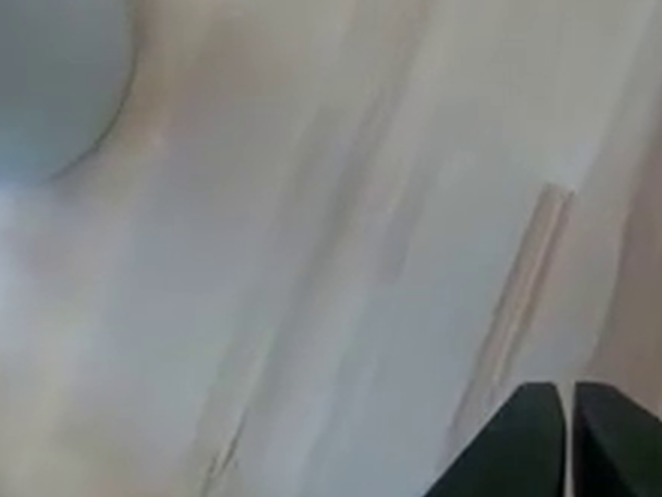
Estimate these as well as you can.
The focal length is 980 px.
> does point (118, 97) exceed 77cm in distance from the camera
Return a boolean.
false
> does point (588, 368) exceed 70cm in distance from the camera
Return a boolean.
false
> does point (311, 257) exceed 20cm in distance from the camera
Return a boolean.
true
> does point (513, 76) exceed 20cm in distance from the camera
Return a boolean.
true
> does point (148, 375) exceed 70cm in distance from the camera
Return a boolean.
false
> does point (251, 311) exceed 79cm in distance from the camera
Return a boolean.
false
